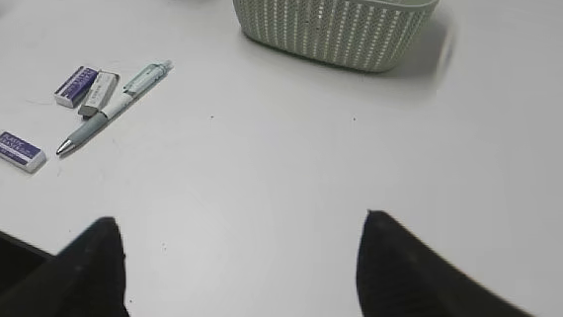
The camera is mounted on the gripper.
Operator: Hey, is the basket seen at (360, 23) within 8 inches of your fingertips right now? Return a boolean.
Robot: False
